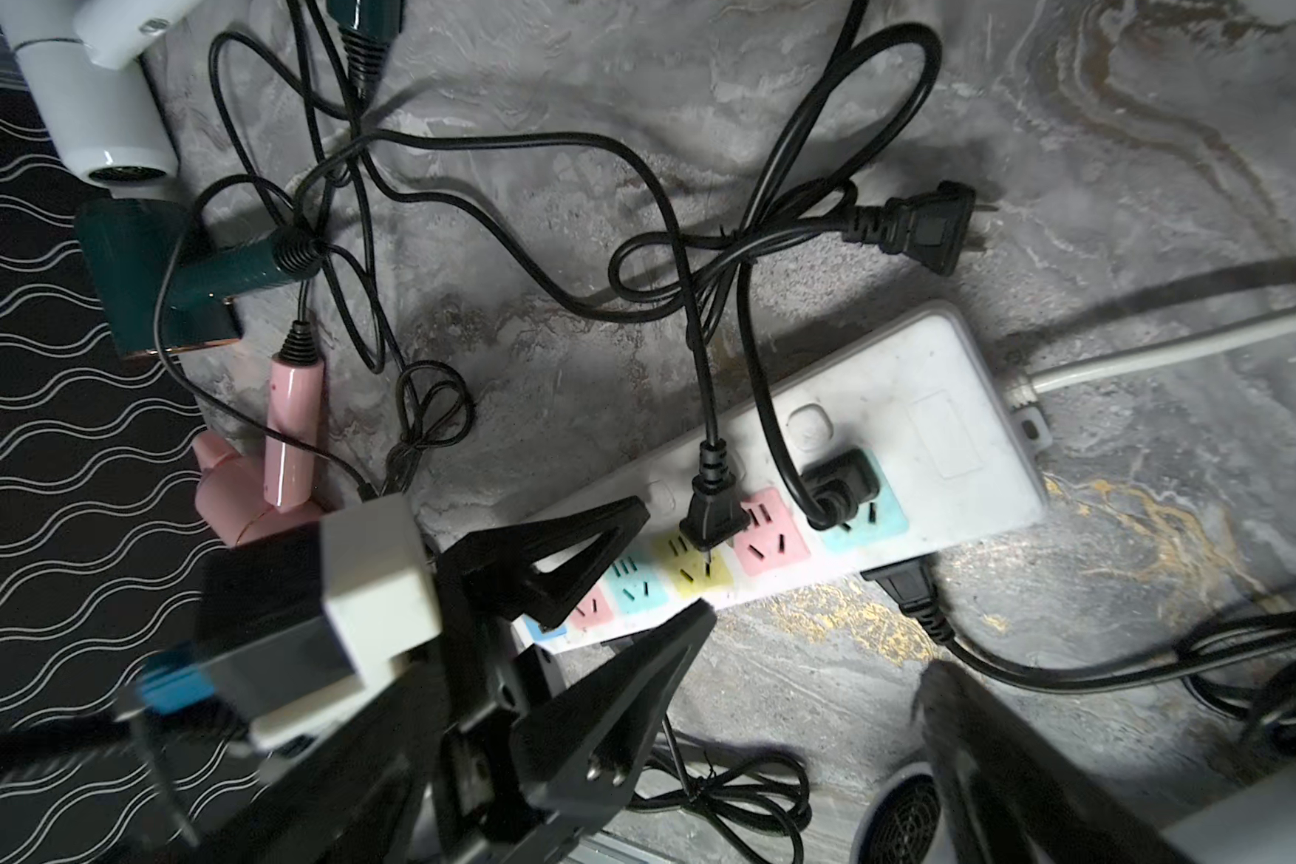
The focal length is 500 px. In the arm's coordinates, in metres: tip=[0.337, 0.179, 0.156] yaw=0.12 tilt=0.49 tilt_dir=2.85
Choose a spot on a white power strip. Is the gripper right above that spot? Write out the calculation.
White power strip: at (898, 397)
Spot straight below the gripper: (810, 493)
Error right in the picture ~ 0.025 m
Error up in the picture ~ 0.031 m
Picture right, in the arm's axes = (cos(yaw), sin(yaw)) = (cos(0.12), sin(0.12)) = (0.993, 0.120)
Picture up, in the arm's axes = (-sin(yaw), cos(yaw)) = (-0.120, 0.993)
Move = error right * picture right + error up * picture up = 0.025 * (0.993, 0.120) + 0.031 * (-0.120, 0.993) = (0.021, 0.034) m
New position = tip + move = (0.337, 0.179) + (0.021, 0.034) = (0.358, 0.213) m
Length of the move = sqrt(0.021**2 + 0.034**2) = 0.040 m
Lined up (within 0.02 m)? 0.040 >= 0.02, so no
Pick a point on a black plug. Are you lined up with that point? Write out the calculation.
Black plug: at (918, 228)
Spot straight below the gripper: (810, 493)
Error right in the picture ~ 0.024 m
Error up in the picture ~ 0.086 m
Picture right, in the arm's axes = (cos(yaw), sin(yaw)) = (cos(0.12), sin(0.12)) = (0.993, 0.120)
Picture up, in the arm's axes = (-sin(yaw), cos(yaw)) = (-0.120, 0.993)
Move = error right * picture right + error up * picture up = 0.024 * (0.993, 0.120) + 0.086 * (-0.120, 0.993) = (0.014, 0.088) m
New position = tip + move = (0.337, 0.179) + (0.014, 0.088) = (0.351, 0.267) m
Length of the move = sqrt(0.014**2 + 0.088**2) = 0.089 m
Lined up (within 0.02 m)? 0.089 >= 0.02, so no
